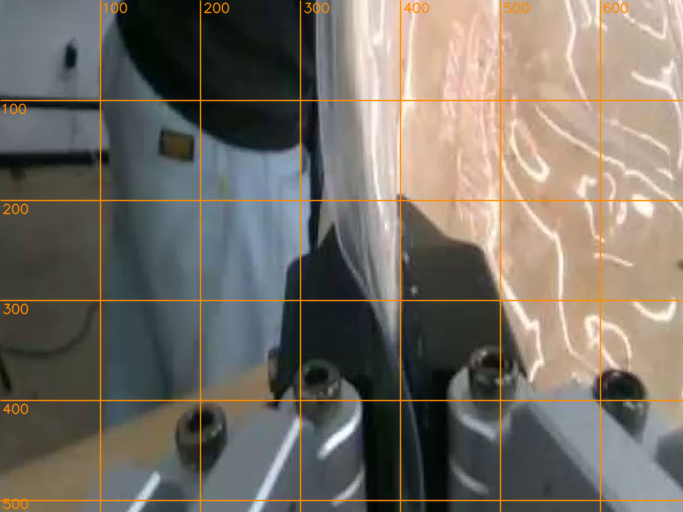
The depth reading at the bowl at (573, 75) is 18.6 cm.
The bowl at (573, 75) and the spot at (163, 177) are 70.2 cm apart.
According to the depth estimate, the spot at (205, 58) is 77.0 cm from the camera.
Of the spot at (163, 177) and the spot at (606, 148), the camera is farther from the spot at (163, 177).
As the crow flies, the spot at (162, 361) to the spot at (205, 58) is 35.5 cm.
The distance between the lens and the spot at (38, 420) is 158.8 cm.
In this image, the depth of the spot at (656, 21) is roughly 18.7 cm.
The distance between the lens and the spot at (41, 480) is 47.3 cm.
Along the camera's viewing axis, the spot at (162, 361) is 91.4 cm out.
